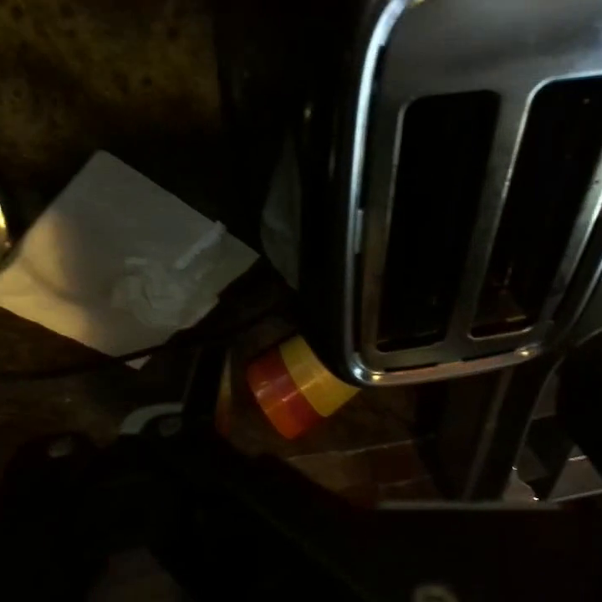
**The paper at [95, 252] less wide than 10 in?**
yep

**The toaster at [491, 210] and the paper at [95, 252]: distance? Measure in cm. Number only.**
29.0

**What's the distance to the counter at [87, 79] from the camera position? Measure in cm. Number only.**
36.5

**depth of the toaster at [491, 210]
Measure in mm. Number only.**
260

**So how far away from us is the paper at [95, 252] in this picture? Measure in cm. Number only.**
44.7

